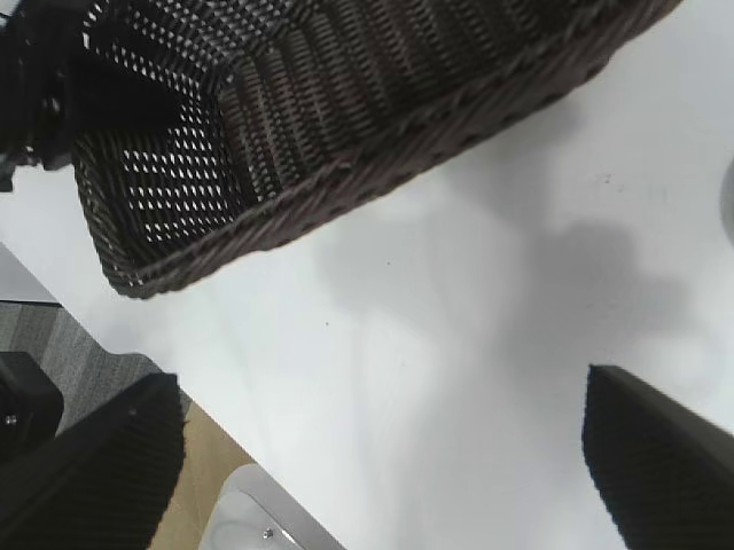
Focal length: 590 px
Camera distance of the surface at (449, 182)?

0.327 metres

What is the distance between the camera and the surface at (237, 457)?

0.377 metres

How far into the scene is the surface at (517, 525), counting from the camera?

0.283 metres

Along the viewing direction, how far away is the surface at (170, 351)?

0.406 metres

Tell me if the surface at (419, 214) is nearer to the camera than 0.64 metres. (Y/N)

Y

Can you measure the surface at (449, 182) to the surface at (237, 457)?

0.218 metres

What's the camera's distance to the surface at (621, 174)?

0.285 metres

